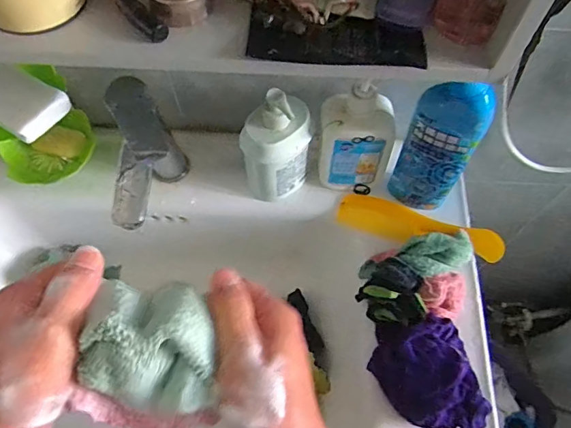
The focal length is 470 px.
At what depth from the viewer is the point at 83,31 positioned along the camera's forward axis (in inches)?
15.21

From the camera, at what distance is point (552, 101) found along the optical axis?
1.818ft

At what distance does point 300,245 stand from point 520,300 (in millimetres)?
712

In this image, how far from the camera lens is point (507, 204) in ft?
2.628

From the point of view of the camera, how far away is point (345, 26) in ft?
1.264

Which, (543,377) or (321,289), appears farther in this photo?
(543,377)

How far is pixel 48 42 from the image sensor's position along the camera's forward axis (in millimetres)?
384

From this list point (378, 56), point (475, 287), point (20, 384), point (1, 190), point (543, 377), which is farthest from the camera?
point (543, 377)

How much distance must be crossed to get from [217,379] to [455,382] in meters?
0.288

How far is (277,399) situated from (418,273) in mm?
282

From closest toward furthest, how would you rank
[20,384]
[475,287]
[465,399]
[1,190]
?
[20,384]
[465,399]
[475,287]
[1,190]

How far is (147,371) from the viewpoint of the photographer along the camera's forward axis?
27.5cm

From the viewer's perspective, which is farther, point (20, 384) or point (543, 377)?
point (543, 377)

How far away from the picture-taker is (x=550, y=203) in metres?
0.791

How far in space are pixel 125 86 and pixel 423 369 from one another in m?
0.410

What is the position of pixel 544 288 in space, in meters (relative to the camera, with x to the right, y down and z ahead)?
(0.586, 0.169, 1.055)

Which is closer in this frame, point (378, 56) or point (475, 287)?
point (378, 56)

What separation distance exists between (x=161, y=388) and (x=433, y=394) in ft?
0.960

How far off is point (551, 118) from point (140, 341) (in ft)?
1.821

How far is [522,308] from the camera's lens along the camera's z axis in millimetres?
1110

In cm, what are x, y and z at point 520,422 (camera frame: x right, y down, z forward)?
(51.1, 45.3, 101.0)

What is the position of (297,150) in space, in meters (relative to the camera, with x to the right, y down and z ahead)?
(0.014, -0.072, 0.531)

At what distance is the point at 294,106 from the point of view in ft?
1.722
